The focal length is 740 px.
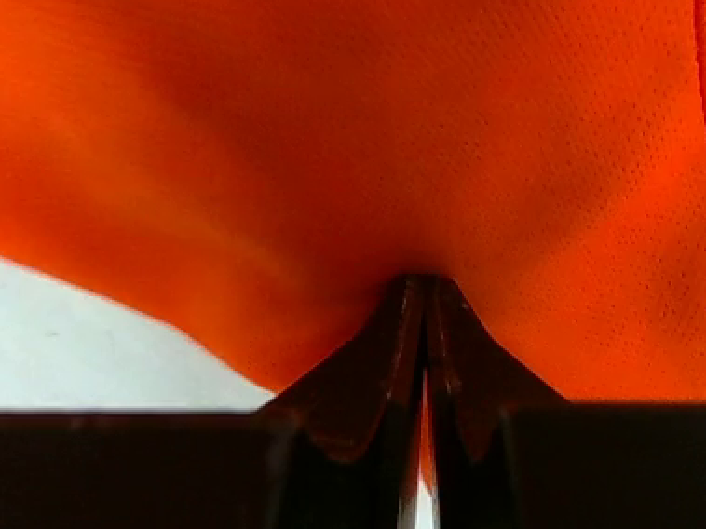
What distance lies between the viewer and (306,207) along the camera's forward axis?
127 mm

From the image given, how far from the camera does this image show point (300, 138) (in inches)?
4.72

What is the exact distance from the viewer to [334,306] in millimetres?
143

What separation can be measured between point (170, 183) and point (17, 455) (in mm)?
89

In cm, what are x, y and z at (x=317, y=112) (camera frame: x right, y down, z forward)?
(-0.6, -2.5, 11.8)

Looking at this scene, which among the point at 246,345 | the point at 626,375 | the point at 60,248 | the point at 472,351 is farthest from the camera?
the point at 626,375

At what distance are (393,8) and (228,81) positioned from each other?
0.027m

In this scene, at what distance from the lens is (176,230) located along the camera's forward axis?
0.126 m

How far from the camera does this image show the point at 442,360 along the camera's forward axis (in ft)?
0.324

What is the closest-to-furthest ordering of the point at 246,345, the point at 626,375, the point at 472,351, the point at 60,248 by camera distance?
the point at 472,351 < the point at 60,248 < the point at 246,345 < the point at 626,375

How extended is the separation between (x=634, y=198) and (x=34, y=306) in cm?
11.4

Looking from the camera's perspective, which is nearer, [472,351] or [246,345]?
[472,351]

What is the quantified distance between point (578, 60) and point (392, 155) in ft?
0.117

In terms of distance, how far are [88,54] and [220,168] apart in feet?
0.086

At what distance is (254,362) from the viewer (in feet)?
0.486

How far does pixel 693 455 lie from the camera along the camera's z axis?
0.031m

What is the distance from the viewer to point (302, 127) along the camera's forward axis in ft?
0.389

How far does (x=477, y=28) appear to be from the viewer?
0.369ft

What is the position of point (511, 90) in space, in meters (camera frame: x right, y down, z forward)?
(0.027, -0.029, 0.120)

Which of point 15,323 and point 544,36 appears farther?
point 15,323

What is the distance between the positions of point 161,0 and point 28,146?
3.1 cm

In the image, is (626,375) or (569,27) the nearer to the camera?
(569,27)

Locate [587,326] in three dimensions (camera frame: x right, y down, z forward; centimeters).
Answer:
(5.2, 1.4, 16.2)
